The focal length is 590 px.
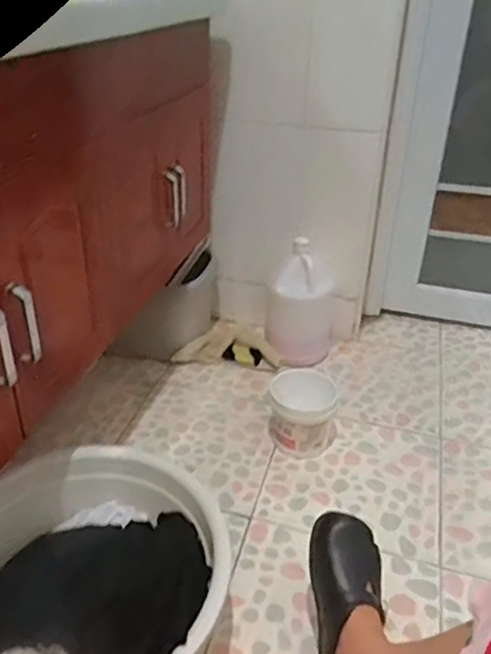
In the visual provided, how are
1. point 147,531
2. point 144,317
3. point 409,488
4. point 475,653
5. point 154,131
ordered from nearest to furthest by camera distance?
1. point 475,653
2. point 147,531
3. point 409,488
4. point 154,131
5. point 144,317

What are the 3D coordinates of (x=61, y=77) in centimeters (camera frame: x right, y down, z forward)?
(-37.0, -50.3, 114.9)

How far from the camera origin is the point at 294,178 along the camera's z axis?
1.33 m

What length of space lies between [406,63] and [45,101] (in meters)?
0.78

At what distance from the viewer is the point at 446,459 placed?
1.14 m

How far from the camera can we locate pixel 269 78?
47.22 inches

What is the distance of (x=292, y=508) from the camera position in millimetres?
1025

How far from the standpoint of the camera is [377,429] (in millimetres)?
1190

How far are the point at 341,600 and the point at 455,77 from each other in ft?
3.80

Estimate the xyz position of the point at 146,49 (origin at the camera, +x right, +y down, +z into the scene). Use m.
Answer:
(-0.200, -0.558, 1.154)

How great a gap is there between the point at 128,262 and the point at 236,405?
0.42m

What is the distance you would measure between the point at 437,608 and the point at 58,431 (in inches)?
29.09

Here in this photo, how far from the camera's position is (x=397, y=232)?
4.666 ft

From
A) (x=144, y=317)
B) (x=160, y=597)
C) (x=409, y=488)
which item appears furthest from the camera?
(x=144, y=317)

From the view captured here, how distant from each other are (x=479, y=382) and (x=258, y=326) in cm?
51.6

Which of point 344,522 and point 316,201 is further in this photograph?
point 316,201

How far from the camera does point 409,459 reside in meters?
1.13

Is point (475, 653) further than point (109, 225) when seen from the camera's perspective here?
No

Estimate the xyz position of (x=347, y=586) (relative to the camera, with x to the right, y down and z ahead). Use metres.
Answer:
(0.128, 0.326, 0.769)

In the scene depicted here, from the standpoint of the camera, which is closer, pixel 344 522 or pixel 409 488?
pixel 344 522

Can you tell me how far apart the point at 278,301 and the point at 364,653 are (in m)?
0.85

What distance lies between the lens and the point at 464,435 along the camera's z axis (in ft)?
3.89

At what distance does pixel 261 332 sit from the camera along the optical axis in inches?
58.15
